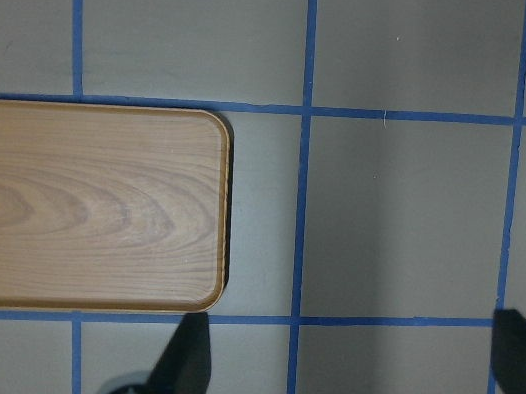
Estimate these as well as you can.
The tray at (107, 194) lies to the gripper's left.
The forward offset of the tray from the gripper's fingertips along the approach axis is 34.0 cm.
